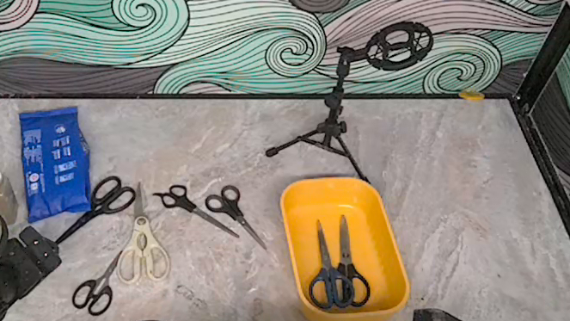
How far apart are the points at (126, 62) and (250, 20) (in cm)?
25.5
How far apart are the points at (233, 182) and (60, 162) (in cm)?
30.4
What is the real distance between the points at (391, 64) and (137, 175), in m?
0.473
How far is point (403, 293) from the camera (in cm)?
89.7
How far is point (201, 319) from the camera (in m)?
0.941
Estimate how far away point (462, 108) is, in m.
1.231
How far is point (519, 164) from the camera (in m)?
1.134
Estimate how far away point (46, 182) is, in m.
1.070
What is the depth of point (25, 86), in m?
1.268
